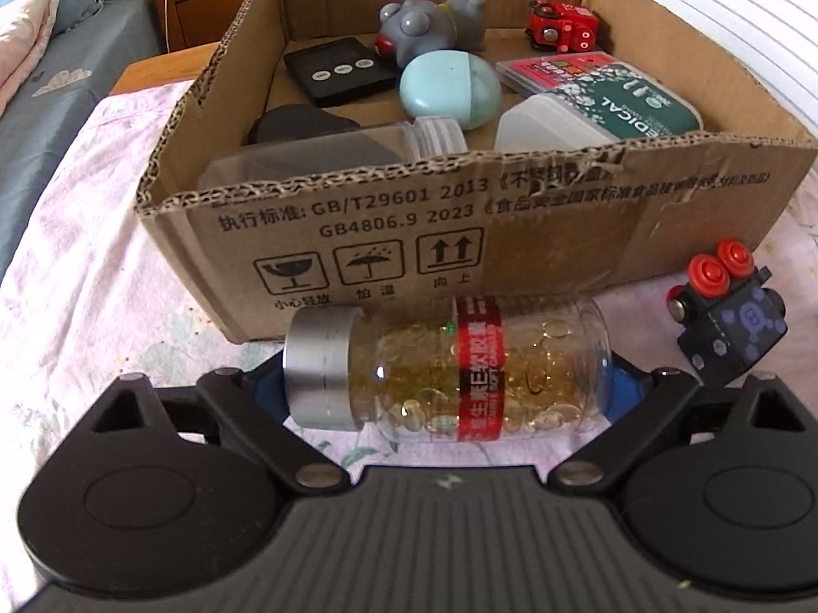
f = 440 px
Q1. Considering only the bottle at (482, 368) and the red toy car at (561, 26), is the red toy car in the background or the foreground?
(1) the foreground (2) the background
A1. 2

Q2. If someone wrongly assumed the bottle at (482, 368) and the red toy car were equally far from the camera, would they overestimate or underestimate how big the red toy car is compared with the bottle at (482, 368)?
(1) overestimate (2) underestimate
A2. 2

